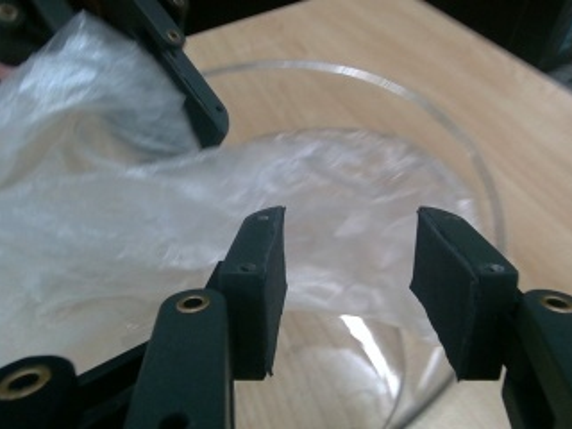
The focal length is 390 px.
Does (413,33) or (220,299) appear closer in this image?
(220,299)

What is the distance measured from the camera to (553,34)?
3.919ft

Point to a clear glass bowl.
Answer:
(442, 117)

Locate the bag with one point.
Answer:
(75, 235)

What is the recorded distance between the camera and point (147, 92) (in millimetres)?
144

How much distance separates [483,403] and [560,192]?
0.191 metres

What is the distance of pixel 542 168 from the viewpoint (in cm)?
32.0

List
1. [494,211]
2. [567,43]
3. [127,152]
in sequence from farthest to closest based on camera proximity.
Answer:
[567,43]
[494,211]
[127,152]

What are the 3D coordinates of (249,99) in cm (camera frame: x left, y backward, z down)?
(3.9, -42.9, -12.6)

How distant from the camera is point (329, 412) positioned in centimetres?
22.9

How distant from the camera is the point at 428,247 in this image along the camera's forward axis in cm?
9.0

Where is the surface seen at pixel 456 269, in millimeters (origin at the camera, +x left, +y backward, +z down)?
(-34, -75, 11)

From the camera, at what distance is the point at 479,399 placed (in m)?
0.221

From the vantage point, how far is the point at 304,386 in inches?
9.44

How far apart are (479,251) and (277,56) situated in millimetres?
452

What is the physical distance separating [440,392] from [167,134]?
209mm

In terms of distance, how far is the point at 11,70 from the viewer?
0.439 feet

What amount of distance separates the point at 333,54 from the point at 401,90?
106 mm

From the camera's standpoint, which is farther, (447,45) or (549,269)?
(447,45)
